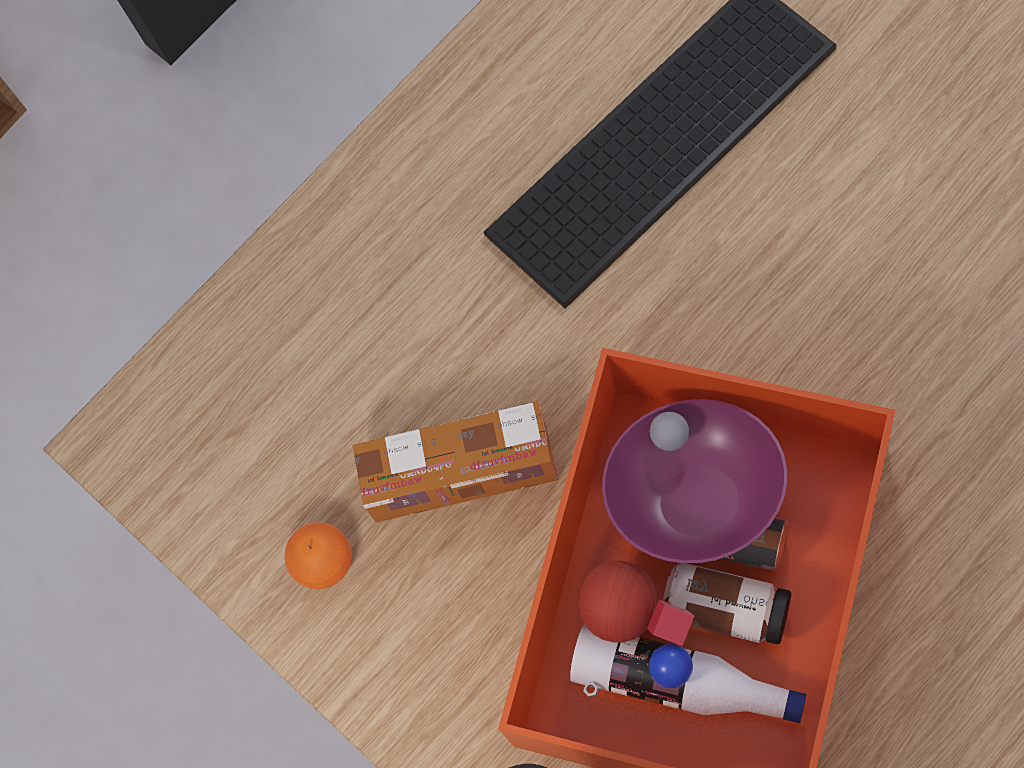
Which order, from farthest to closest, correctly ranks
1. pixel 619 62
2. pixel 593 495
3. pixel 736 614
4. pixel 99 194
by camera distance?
pixel 99 194 → pixel 619 62 → pixel 593 495 → pixel 736 614

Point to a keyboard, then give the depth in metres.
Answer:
(657, 144), 2.057 metres

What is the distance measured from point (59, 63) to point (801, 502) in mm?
1905

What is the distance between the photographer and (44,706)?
2.90m

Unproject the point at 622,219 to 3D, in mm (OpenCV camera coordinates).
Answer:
(122, -182, 2033)

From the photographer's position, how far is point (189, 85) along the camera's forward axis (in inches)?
127.68

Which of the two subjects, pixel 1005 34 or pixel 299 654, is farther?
pixel 1005 34

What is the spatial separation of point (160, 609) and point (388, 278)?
3.529 feet

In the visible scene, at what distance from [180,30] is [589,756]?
1.86 m

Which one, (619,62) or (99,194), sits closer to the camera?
(619,62)

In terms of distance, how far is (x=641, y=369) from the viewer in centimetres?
188.7

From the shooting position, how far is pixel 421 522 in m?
1.97

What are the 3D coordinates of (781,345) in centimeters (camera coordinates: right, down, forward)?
(29.0, -4.1, 197.8)

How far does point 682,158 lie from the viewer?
2051 mm

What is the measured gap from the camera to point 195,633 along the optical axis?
291.0 centimetres

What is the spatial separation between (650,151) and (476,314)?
26.8 centimetres

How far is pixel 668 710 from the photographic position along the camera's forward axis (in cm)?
186.3

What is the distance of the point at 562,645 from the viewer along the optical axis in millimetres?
1899
